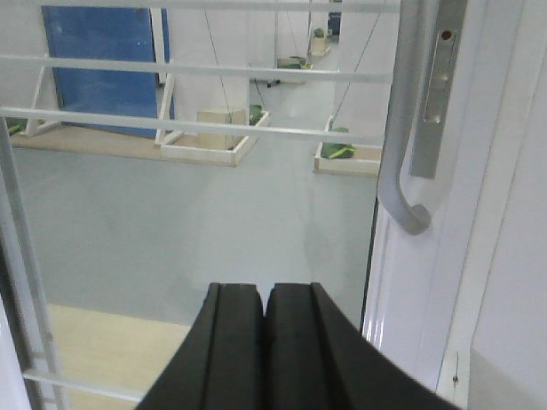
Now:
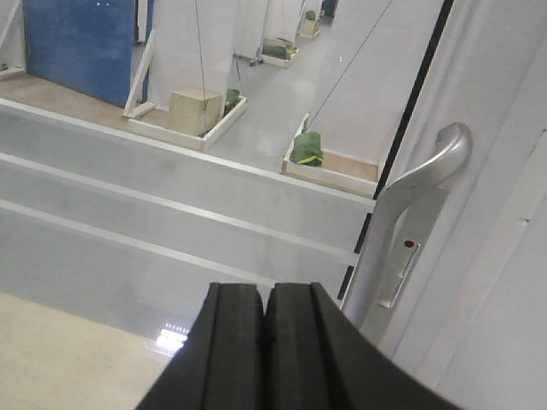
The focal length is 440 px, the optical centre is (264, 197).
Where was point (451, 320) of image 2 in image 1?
[505, 116]
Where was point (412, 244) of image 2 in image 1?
[450, 35]
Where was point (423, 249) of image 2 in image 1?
[462, 39]
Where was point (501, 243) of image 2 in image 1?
[540, 16]
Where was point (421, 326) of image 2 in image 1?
[475, 130]
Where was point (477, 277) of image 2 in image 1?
[523, 61]
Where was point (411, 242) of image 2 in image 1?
[448, 33]
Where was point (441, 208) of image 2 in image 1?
out of view
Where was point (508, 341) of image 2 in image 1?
out of view
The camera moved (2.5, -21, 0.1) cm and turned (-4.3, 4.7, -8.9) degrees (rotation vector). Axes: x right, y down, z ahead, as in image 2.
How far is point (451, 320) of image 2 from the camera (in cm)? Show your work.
Match in image 1: (505, 116)
Lens distortion: small
Corrected for the turn = (505, 116) rotated by (4.3, -4.7, 8.9) degrees = (475, 120)
Disparity in y = 120 − 320 = -200 px
Pixels from centre = 120 − 197 = -77 px
Depth = (focal length × move down − pixels from centre × move ahead) / disparity = (440 × (-21) − (-77) × 0.1) / (-200) = (-9240 − (-7.7)) / (-200) = -9232.3 / (-200) = 46.2 cm
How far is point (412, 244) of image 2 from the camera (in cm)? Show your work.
Match in image 1: (450, 35)
Lens distortion: small
Corrected for the turn = (450, 35) rotated by (4.3, -4.7, 8.9) degrees = (438, 31)
Disparity in y = 31 − 244 = -213 px
Pixels from centre = 31 − 197 = -166 px
Depth = (focal length × move down − pixels from centre × move ahead) / disparity = (440 × (-21) − (-166) × 0.1) / (-213) = (-9240 − (-16.6)) / (-213) = -9223.4 / (-213) = 43.3 cm
